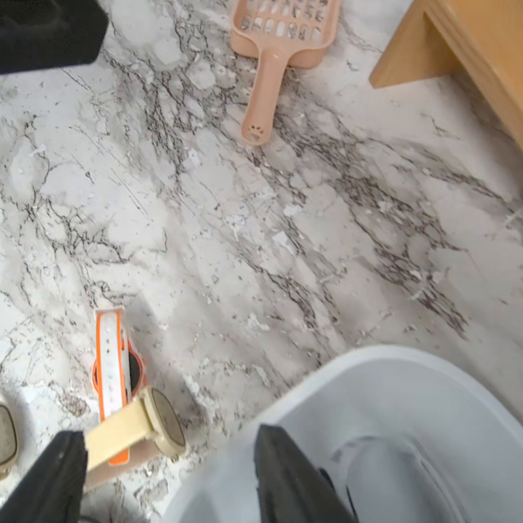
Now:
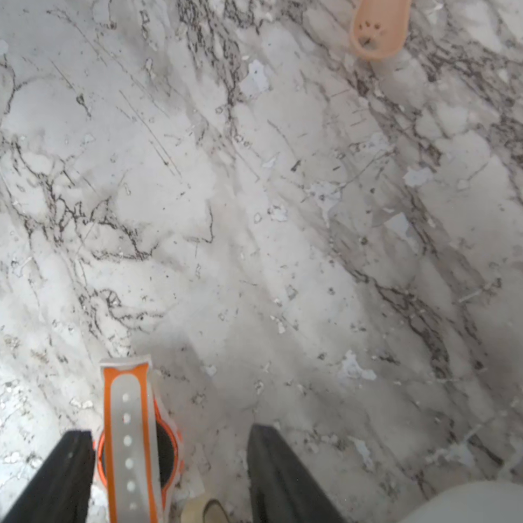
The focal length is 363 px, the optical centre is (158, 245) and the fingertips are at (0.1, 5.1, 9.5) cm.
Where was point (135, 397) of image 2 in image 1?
[114, 328]
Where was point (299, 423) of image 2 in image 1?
[221, 357]
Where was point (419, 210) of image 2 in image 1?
[293, 229]
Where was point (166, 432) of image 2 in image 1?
[135, 358]
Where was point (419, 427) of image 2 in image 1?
[297, 358]
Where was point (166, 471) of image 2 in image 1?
[134, 381]
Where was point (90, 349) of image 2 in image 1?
[90, 317]
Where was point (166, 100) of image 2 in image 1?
[139, 173]
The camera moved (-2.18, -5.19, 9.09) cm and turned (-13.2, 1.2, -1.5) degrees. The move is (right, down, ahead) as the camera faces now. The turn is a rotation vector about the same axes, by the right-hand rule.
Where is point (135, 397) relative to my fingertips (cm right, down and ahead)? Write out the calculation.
Same point in image 1: (114, 328)
Lens distortion: small
With the camera's turn undone = (114, 328) rotated by (13.2, -1.2, 1.5) degrees = (106, 242)
Parallax in y = 242 - 397 = -155 px
Pixels from centre = 242 - 245 = -3 px
Depth = (focal length * move down - pixels from centre * move ahead) / parallax = (363 * (-5.19) - (-3) * 9.09) / (-155) = (-1883.97 - (-27.27)) / (-155) = -1856.7 / (-155) = 12.0 cm
Right of the camera: about -0.8 cm
Down from the camera: about 4.6 cm
From the fingertips = (right, down, depth) - fingertips = (-0.8, 4.6, 12.0) - (0.1, 5.1, 9.5) = (-0.9, -0.5, 2.5) cm
Between the fingers? no
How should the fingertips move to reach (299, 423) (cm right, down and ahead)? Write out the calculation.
Same point in image 1: (221, 357)
Lens distortion: small
With the camera's turn undone = (221, 357) rotated by (13.2, -1.2, 1.5) degrees = (209, 271)
Parallax in y = 271 - 423 = -152 px
Pixels from centre = 271 - 245 = 26 px
Depth = (focal length * move down - pixels from centre * move ahead) / parallax = (363 * (-5.19) - 26 * 9.09) / (-152) = (-1883.97 - 236.34) / (-152) = -2120.31 / (-152) = 13.9 cm
Right of the camera: about 5.4 cm
Down from the camera: about 6.4 cm
From the fingertips = (right, down, depth) - fingertips = (5.4, 6.4, 13.9) - (0.1, 5.1, 9.5) = (5.3, 1.3, 4.4) cm
Between the fingers? no
